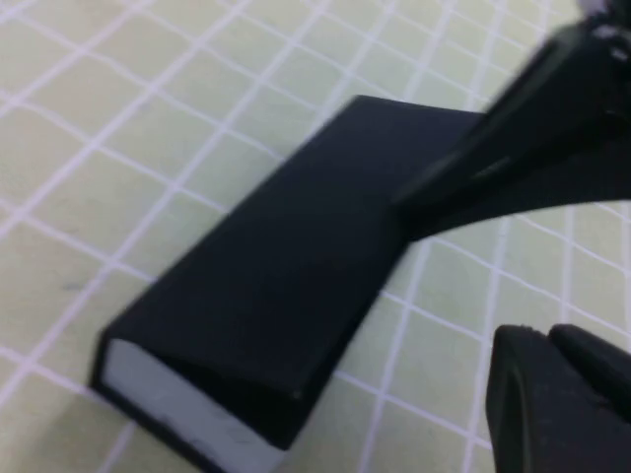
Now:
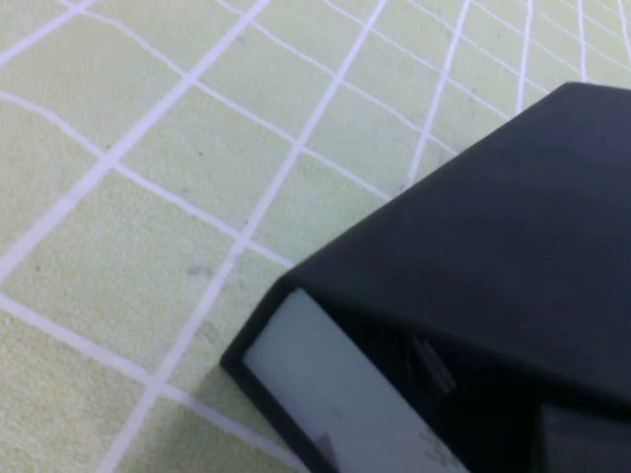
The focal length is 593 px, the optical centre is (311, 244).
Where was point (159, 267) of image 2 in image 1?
[42, 286]
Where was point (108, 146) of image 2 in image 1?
[21, 203]
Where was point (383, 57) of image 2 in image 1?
[272, 104]
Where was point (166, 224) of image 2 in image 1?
[53, 255]
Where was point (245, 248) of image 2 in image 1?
[112, 268]
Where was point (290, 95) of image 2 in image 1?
[177, 147]
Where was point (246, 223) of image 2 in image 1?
[118, 250]
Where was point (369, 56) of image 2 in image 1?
[258, 105]
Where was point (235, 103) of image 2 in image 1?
[126, 159]
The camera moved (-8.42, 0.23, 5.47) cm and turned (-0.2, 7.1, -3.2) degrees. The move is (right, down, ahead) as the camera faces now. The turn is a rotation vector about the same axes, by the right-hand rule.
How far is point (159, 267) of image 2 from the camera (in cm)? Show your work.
Same point in image 1: (42, 286)
Lens distortion: small
With the camera's turn undone = (42, 286) rotated by (0.2, -7.1, 3.2) degrees = (-54, 268)
Disparity in x = -54 - 159 = -213 px
Pixels from centre = -54 - 311 = -365 px
Depth = (focal length · move right - pixels from centre · move ahead) / disparity = (593 · (-8.42) - (-365) · 5.47) / (-213) = (-4993.06 - (-1996.55)) / (-213) = -2996.51 / (-213) = 14.1 cm
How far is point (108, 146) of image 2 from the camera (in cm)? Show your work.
Same point in image 1: (21, 203)
Lens distortion: small
With the camera's turn undone = (21, 203) rotated by (0.2, -7.1, 3.2) degrees = (-73, 178)
Disparity in x = -73 - 108 = -181 px
Pixels from centre = -73 - 311 = -384 px
Depth = (focal length · move right - pixels from centre · move ahead) / disparity = (593 · (-8.42) - (-384) · 5.47) / (-181) = (-4993.06 - (-2100.48)) / (-181) = -2892.58 / (-181) = 16.0 cm
